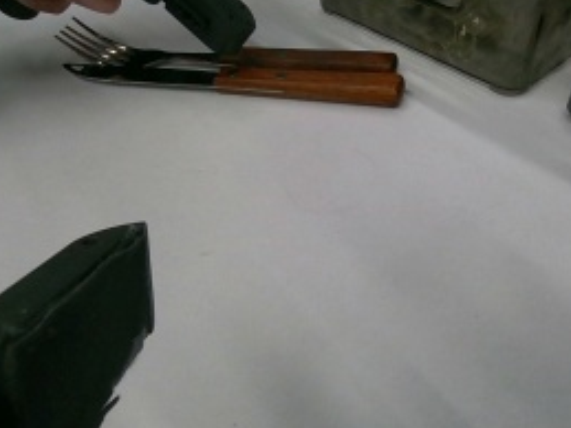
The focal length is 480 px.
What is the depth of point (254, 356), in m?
0.152
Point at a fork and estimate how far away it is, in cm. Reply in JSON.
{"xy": [104, 51], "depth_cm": 29.4}
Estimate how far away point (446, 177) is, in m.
0.195
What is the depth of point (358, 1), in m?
0.272
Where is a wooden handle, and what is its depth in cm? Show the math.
Position in the image: (349, 87)
Edges: (214, 83), (402, 90)
Span in the image = sqrt((402 - 214)^2 + (90 - 83)^2) = 188 px
Actual span ≈ 9.7 cm
Depth = focal length * actual span / span in the image = 480 * 9.7 / 188 = 24.8 cm
